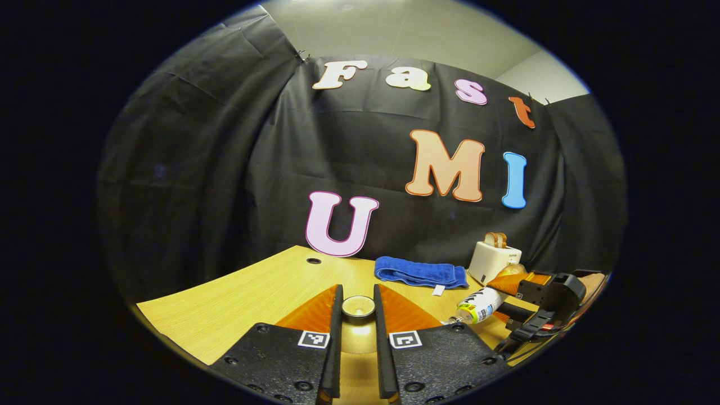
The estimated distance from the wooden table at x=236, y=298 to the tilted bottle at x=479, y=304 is 0.46 m.
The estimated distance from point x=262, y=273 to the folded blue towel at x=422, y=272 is 0.52 m.
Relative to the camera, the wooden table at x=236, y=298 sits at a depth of 0.27 m.
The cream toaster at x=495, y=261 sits 0.49 m from the camera.
